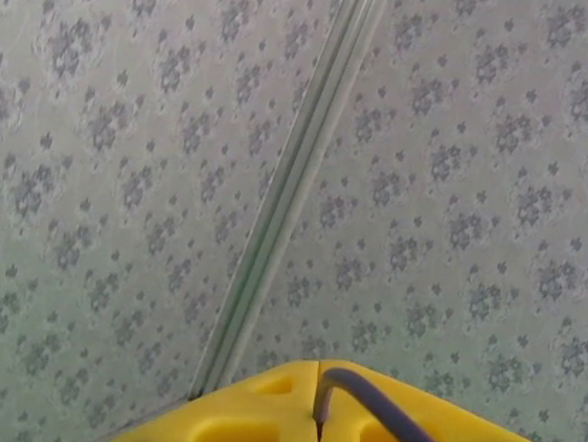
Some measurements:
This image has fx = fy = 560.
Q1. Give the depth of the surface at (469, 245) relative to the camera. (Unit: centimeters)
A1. 67.0 cm

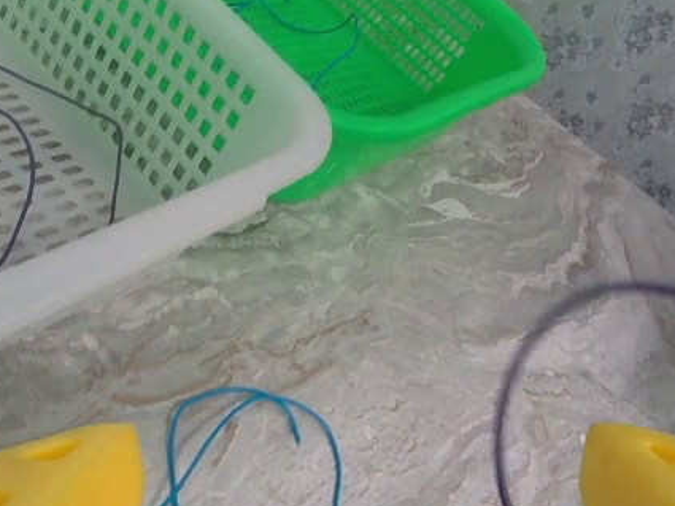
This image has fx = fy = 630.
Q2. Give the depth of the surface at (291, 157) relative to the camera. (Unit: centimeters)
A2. 23.3 cm

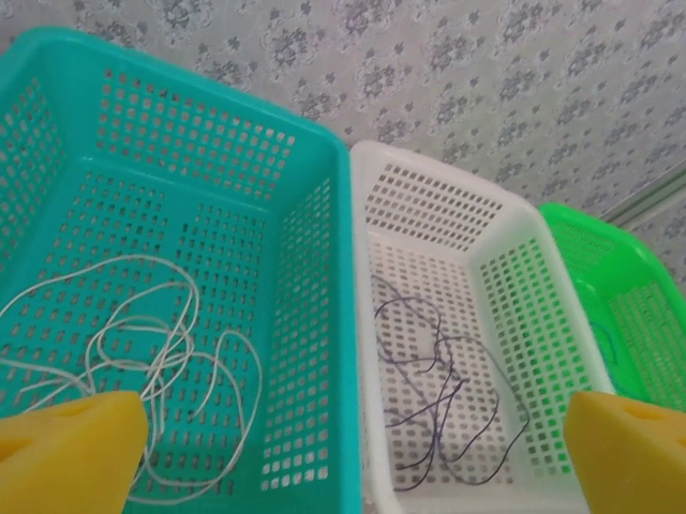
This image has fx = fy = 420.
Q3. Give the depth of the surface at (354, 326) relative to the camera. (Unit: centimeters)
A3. 29.3 cm

